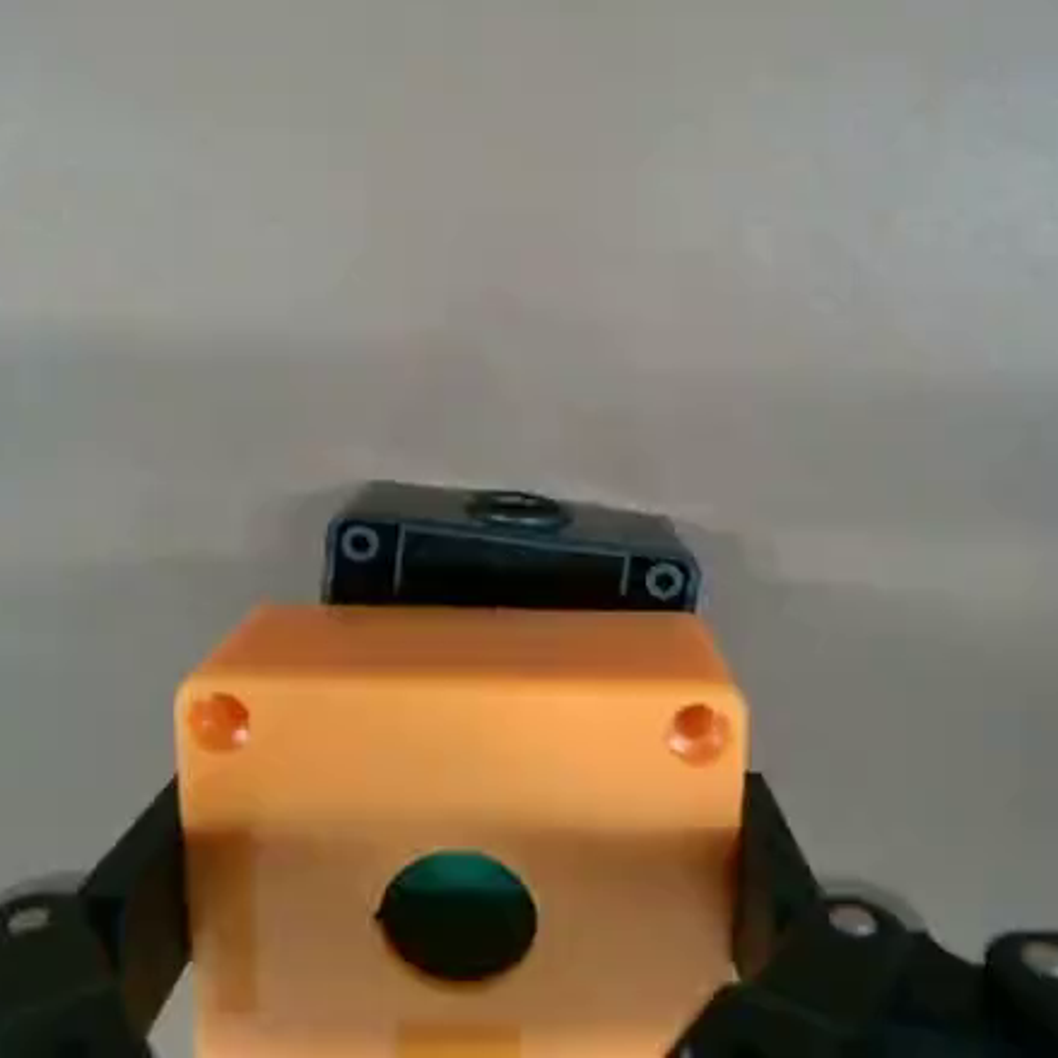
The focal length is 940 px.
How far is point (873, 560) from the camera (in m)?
0.208
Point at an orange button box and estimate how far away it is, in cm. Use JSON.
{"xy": [461, 709], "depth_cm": 12.3}
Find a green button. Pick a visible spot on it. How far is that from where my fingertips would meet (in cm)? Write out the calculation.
Where the fingertips would meet: pixel (475, 796), depth: about 15.6 cm
Green button: pixel (461, 909), depth: about 12.8 cm
Forward = object depth - fingertip depth = 12.8 - 15.6 = -2.8 cm
Right of the fingertips: about 0.0 cm
Down from the fingertips: about 0.7 cm
Distance = sqrt(forward^2 + right^2 + down^2) = sqrt((-2.8)^2 + 0.0^2 + 0.7^2) = 2.9 cm
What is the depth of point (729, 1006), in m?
0.079
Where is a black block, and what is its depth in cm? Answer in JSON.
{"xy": [509, 555], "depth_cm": 17.3}
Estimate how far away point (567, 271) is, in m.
0.195
